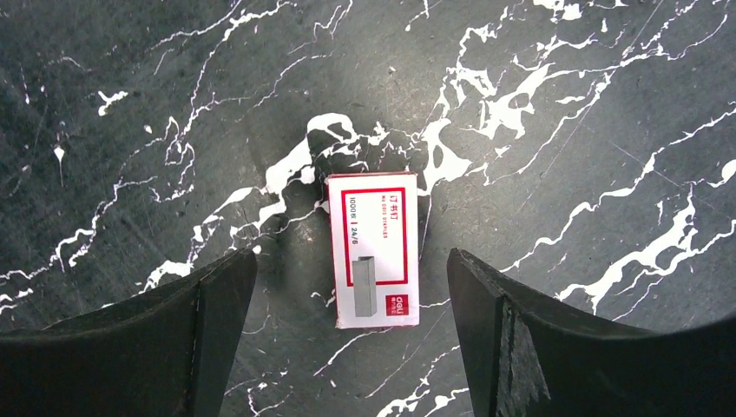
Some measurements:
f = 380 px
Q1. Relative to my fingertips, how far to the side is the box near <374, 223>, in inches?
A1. 0.4 inches right.

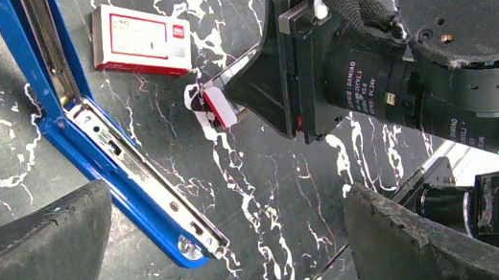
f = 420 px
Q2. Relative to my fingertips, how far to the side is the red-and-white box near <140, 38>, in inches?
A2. 2.4 inches left.

